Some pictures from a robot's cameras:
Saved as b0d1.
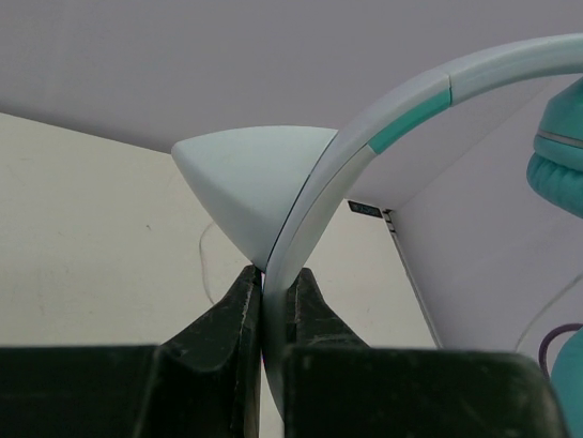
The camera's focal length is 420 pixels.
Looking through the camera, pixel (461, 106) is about 841 millimeters away.
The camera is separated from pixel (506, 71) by 101 millimeters.
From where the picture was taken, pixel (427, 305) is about 978 millimeters away.
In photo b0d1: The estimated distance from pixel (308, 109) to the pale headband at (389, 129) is 686 millimeters.
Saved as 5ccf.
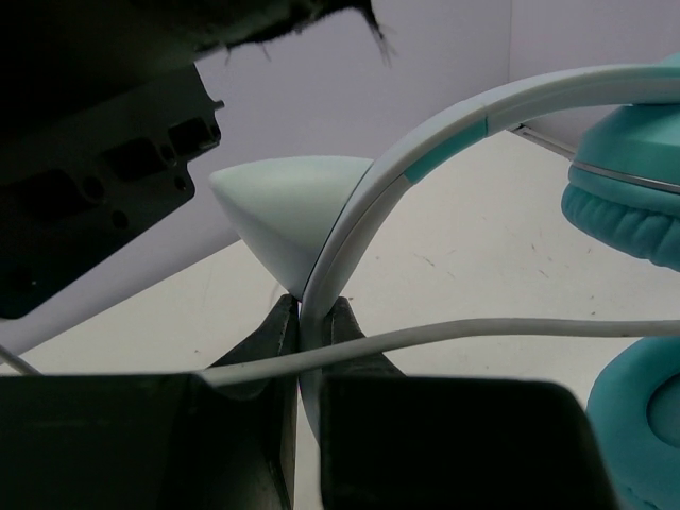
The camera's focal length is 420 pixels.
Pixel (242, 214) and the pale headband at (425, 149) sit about 60 millimeters from each other.
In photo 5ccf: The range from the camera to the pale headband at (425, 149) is 106 millimeters.
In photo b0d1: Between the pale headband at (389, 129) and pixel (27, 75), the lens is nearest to the pale headband at (389, 129).
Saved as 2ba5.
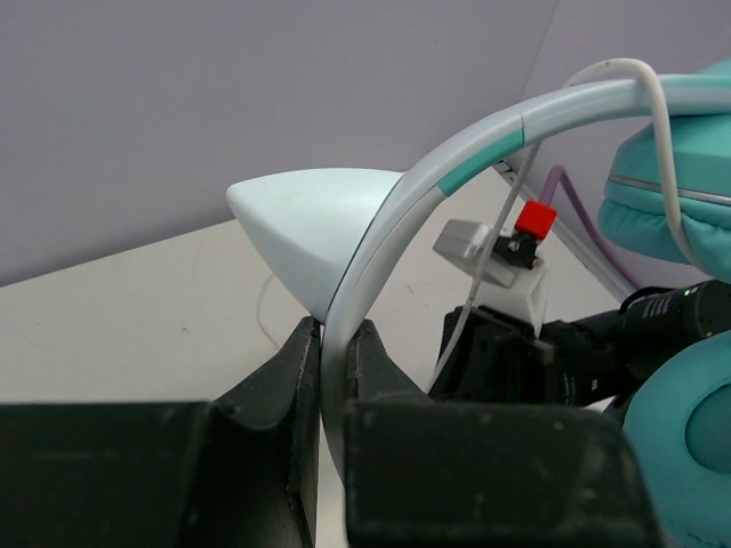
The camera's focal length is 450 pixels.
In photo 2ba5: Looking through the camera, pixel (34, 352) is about 571 millimeters away.
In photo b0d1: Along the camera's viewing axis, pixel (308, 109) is 771 millimeters out.
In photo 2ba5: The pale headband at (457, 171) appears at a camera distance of 108 millimeters.
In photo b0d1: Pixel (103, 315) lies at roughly 539 millimeters from the camera.
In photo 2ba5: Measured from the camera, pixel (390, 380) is 94 millimeters away.
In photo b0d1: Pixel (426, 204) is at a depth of 1039 millimeters.
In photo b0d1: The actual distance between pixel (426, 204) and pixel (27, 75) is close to 852 millimeters.
